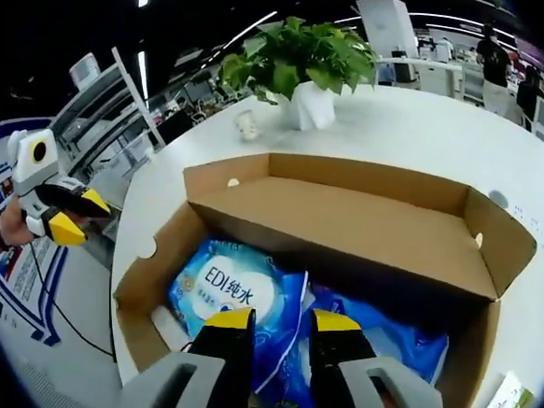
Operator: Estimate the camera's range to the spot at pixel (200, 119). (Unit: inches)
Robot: 179.6
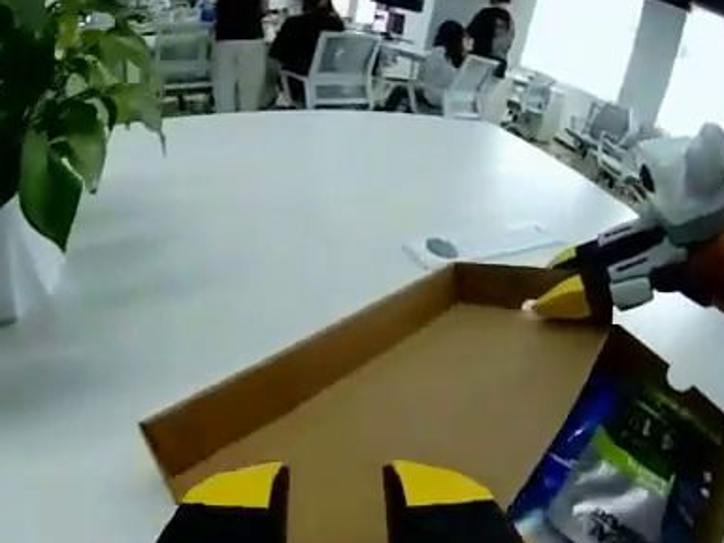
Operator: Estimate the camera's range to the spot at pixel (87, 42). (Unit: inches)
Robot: 9.5
